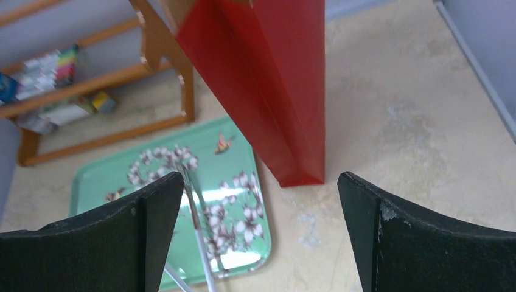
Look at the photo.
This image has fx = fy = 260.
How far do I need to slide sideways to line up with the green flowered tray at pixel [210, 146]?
Lining my fingers up with the green flowered tray at pixel [210, 146] takes a sideways move of 0.11 meters to the left.
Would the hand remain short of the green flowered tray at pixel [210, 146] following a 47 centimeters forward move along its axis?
No.
